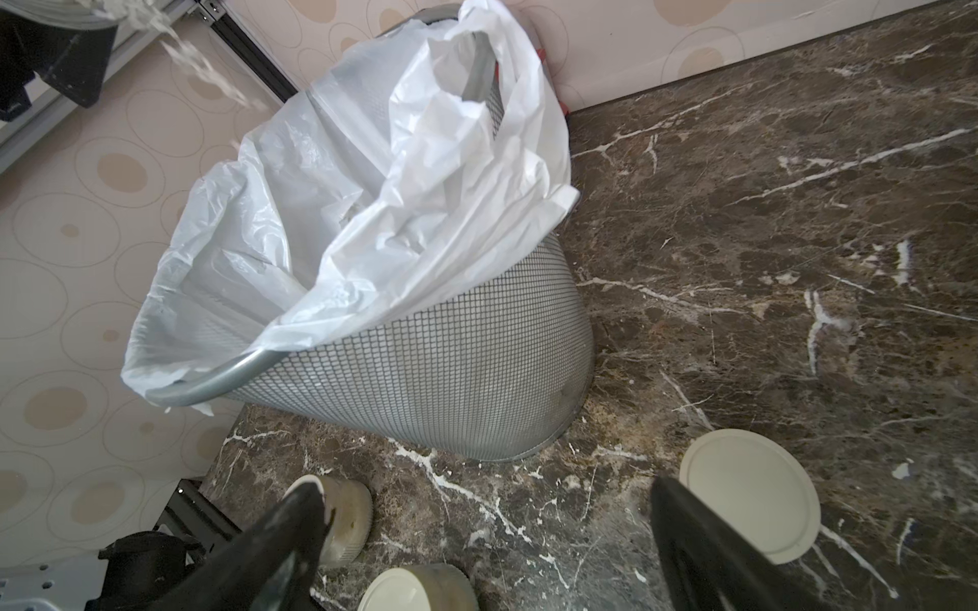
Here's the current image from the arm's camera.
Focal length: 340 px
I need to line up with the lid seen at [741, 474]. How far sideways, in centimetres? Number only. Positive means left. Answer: -18.0
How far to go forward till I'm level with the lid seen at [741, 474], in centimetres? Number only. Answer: 10.7
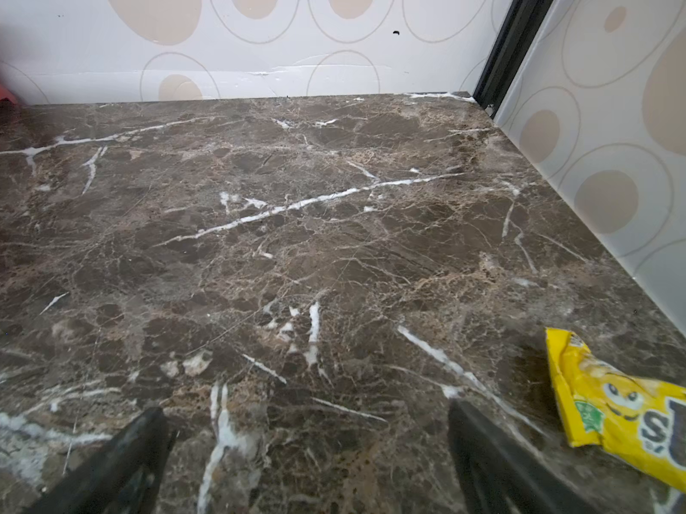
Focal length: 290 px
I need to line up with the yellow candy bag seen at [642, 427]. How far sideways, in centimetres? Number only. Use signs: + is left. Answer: -15.1
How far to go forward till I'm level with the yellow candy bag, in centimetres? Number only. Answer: 2.3
